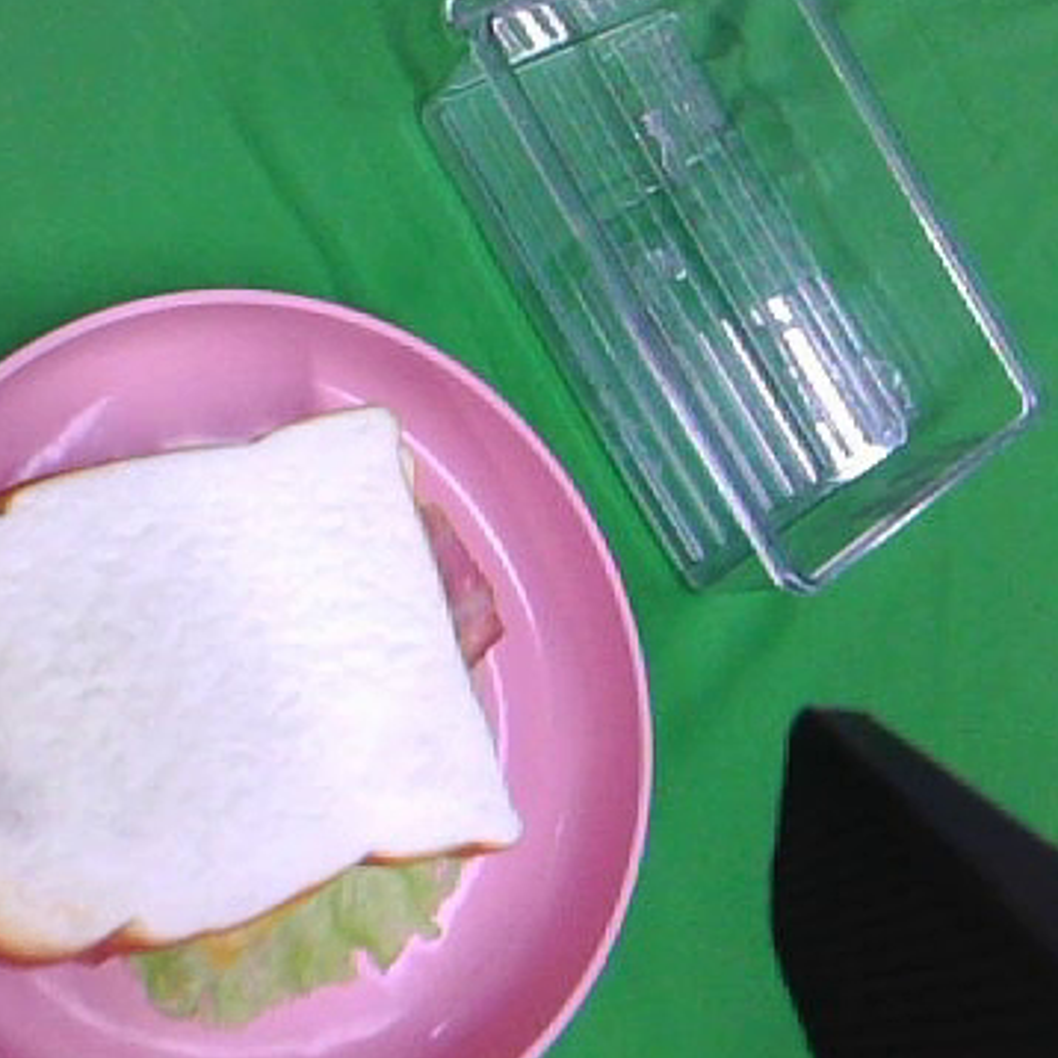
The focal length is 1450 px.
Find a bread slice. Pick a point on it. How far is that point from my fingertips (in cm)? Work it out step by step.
Where the fingertips would meet: at (359, 820), depth ≈ 12.1 cm
Bread slice: at (184, 678), depth ≈ 30.8 cm
Ahead = object depth - fingertip depth = 30.8 - 12.1 = 18.7 cm
Right of the fingertips ≈ -3.7 cm
Down from the fingertips ≈ 1.9 cm
Distance = √(ahead² + right² + down²) = √(18.7² + (-3.7)² + 1.9²) = 19.2 cm
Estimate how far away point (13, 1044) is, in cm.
30.9
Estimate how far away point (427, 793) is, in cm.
32.3
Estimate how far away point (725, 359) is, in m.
0.477
